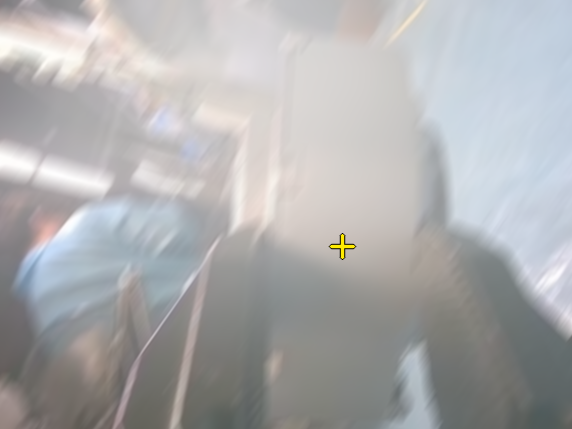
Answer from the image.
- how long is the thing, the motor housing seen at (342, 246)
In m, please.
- About 0.077m.
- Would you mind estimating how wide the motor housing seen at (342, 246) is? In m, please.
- About 0.025m.
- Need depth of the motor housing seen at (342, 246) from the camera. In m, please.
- About 0.094m.
